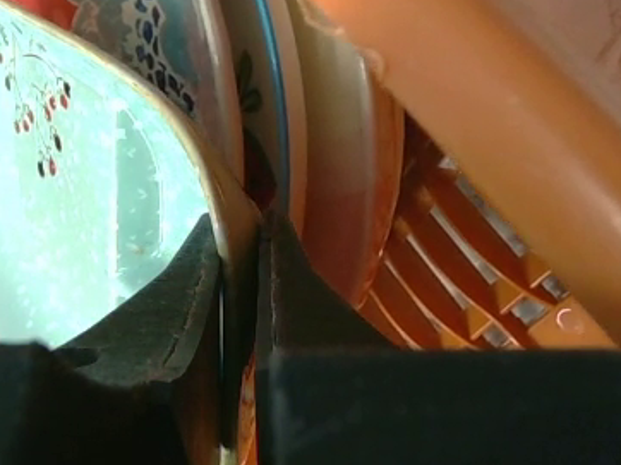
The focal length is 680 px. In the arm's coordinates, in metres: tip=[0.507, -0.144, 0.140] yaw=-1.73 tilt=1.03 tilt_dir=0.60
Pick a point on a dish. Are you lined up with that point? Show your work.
Dish: pixel (355, 122)
Going straight down, the gripper lands at: (350, 201)
Gap right in the image ≈ 0.003 m
Gap up in the image ≈ 0.021 m
Image right, in the arm's axes = (cos(yaw), sin(yaw)) = (cos(-1.73), sin(-1.73)) = (-0.159, -0.987)
Image up, in the arm's axes = (-sin(yaw), cos(yaw)) = (0.987, -0.159)
Move = gap right × image right + gap up × image up = 0.003 × (-0.159, -0.987) + 0.021 × (0.987, -0.159) = (0.020, -0.006) m
Goal = tip + move = (0.507, -0.144) + (0.020, -0.006) = (0.527, -0.150) m
Length of the move = √(0.020² + (-0.006)²) = 0.021 m
Lined up (within 0.02 m)? 0.021 ≥ 0.02, so no
